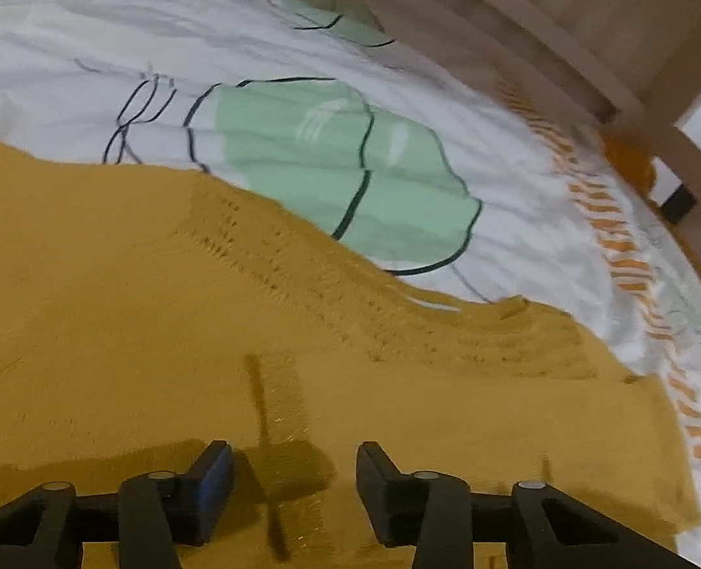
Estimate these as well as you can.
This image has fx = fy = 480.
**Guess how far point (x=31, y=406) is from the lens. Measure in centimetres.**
12.0

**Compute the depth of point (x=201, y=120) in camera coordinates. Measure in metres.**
0.294

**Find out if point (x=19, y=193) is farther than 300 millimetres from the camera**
no

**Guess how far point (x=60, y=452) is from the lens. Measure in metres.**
0.116

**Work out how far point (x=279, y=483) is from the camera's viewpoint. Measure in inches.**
5.9

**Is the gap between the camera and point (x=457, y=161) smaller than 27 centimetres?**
no

